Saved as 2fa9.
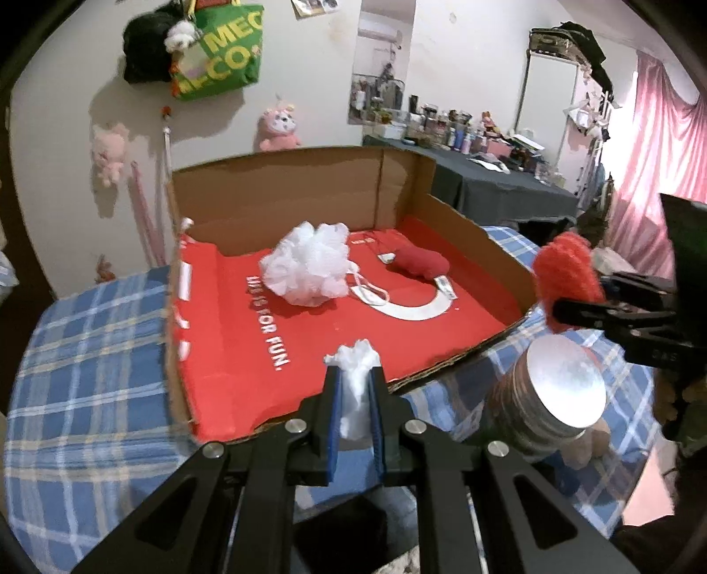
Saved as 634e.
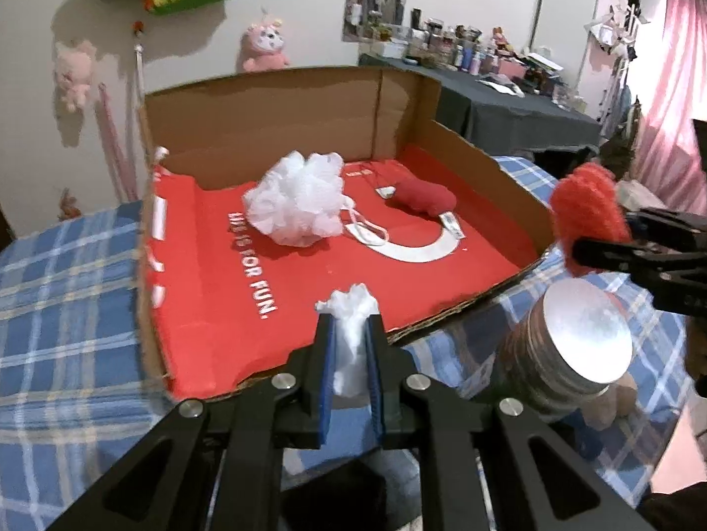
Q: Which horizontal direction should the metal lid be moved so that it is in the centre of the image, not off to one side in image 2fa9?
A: Left
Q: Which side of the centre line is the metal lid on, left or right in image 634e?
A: Right
